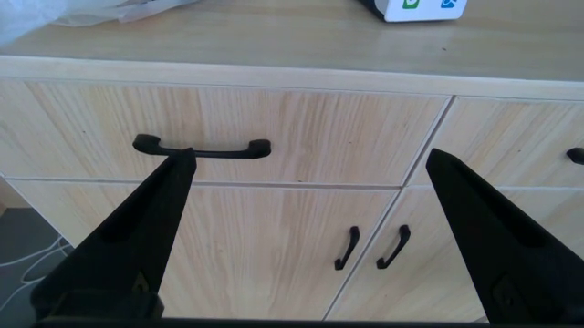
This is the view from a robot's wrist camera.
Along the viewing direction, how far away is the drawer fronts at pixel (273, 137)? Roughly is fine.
Roughly 0.28 metres.
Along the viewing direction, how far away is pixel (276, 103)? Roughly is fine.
Roughly 0.26 metres.
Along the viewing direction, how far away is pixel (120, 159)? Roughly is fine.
Roughly 0.30 metres.
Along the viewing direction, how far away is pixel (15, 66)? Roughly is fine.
Roughly 0.22 metres.
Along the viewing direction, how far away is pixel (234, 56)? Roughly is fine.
Roughly 0.24 metres.
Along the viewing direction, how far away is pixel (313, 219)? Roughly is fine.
Roughly 0.39 metres.
